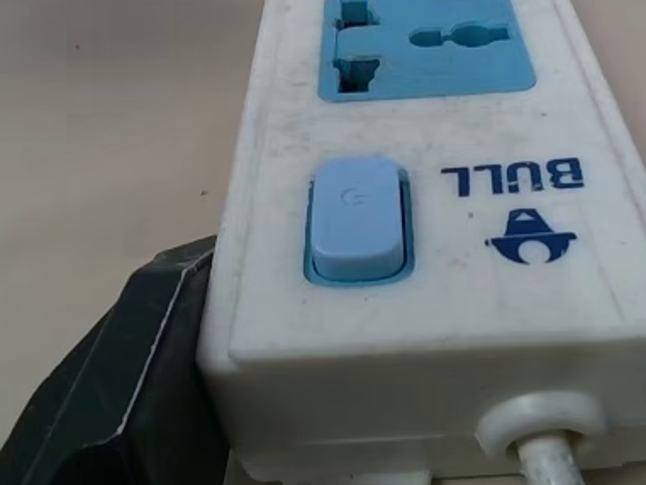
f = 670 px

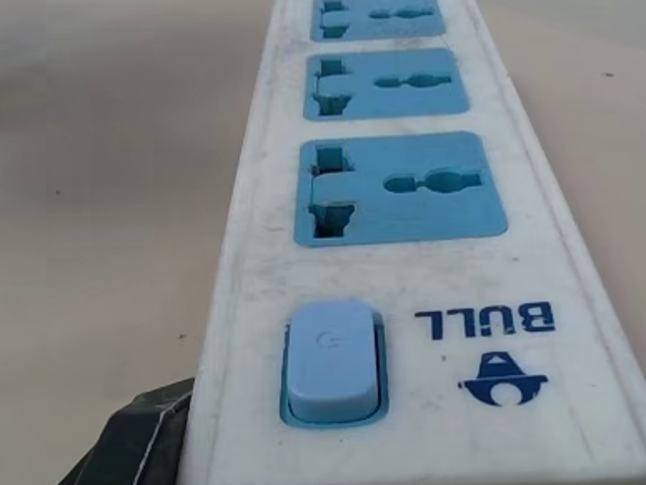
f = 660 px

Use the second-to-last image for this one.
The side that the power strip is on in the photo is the right.
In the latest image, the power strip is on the right.
